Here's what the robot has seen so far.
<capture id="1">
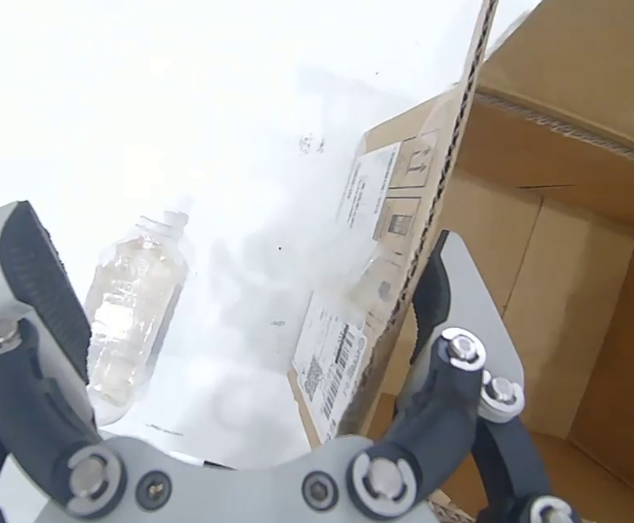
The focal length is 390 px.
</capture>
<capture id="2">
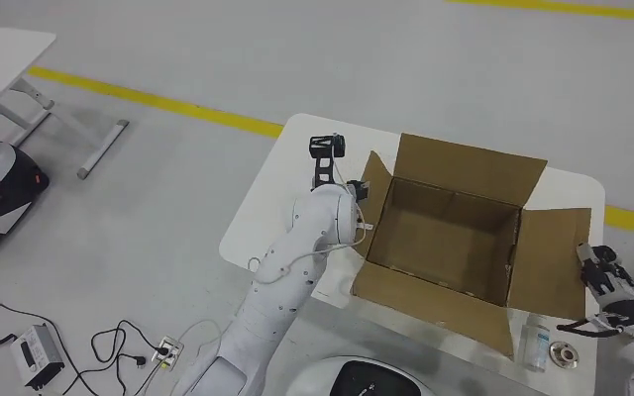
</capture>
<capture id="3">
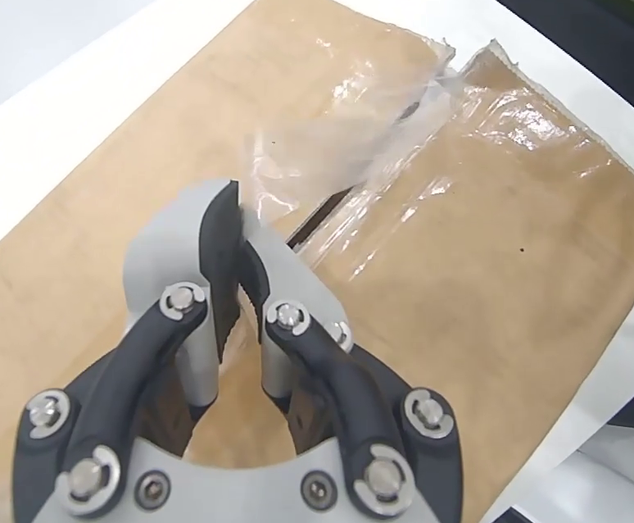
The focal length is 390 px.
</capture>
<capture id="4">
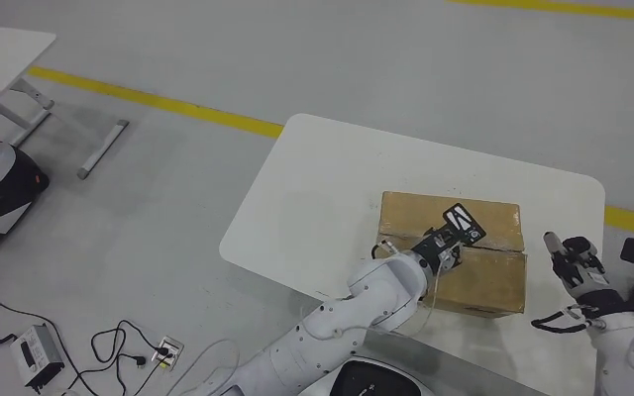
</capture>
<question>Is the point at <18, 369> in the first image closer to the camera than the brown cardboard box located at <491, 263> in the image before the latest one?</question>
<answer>yes</answer>
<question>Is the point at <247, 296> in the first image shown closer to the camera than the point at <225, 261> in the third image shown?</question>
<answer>no</answer>
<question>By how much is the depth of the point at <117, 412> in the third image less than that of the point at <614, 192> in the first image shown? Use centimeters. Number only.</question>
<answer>24.7</answer>
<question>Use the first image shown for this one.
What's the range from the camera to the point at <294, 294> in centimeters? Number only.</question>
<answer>37.2</answer>
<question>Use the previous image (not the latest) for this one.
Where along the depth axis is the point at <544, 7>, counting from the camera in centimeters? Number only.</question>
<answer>101.7</answer>
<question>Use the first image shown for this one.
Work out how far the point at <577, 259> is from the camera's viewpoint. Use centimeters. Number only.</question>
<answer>40.8</answer>
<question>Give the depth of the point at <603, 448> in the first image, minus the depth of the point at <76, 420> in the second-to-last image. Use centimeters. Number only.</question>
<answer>31.9</answer>
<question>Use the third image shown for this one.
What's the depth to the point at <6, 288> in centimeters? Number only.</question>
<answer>17.8</answer>
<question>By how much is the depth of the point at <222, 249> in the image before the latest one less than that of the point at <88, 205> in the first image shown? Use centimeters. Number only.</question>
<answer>20.5</answer>
